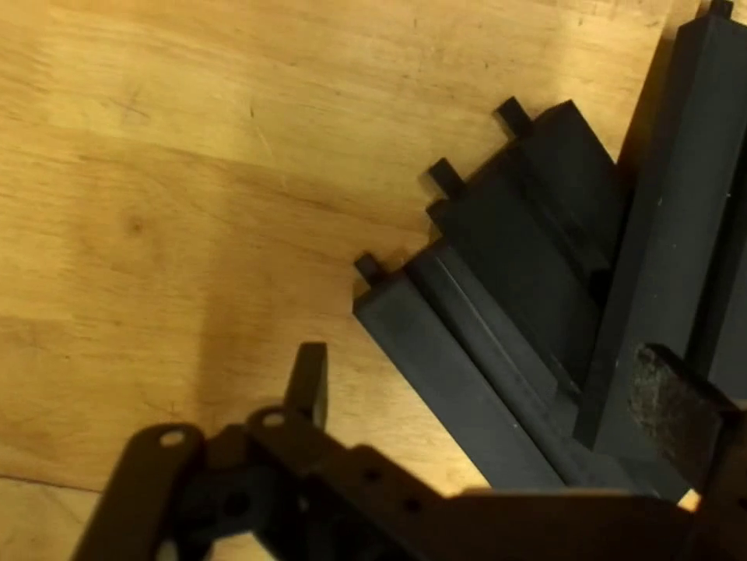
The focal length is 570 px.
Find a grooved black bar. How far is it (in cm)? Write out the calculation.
Position in the image: (718, 49)
Endpoints: (627, 221), (713, 245)
Size in the image = sqrt((713 - 627)**2 + (245 - 221)**2) = 89 px
Physical size ~ 3.0 cm
Depth = focal length * physical size / size in the image = 570 * 3.0 / 89 = 19.2 cm
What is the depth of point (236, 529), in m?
0.115
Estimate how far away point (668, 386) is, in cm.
14.1
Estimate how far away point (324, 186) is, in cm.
22.1
